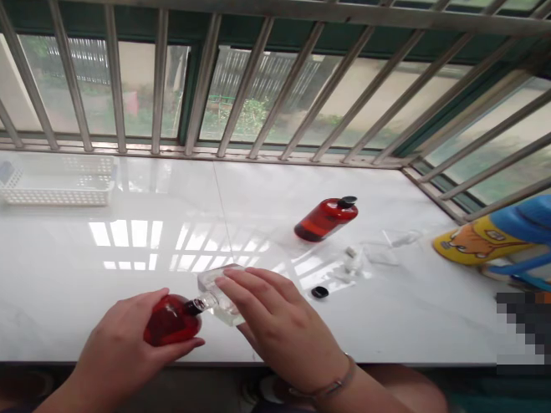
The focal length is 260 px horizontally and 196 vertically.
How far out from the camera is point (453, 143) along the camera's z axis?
1.04 meters

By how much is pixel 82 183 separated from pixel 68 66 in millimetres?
344

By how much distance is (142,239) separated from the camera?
1136 millimetres

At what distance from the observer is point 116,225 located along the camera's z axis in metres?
0.99

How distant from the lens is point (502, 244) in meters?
0.71

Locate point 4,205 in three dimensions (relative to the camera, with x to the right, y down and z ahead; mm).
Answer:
(-590, -13, 411)

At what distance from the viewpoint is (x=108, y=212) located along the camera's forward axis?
20.44 inches

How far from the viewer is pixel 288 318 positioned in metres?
0.27

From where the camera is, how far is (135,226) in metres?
1.04

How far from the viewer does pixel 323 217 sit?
0.63m

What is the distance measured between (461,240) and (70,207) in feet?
2.85

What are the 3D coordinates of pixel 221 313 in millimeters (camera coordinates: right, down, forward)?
(-62, 178, 314)

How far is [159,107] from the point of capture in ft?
1.99

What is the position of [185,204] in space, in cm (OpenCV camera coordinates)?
(-21.5, -1.1, 62.1)
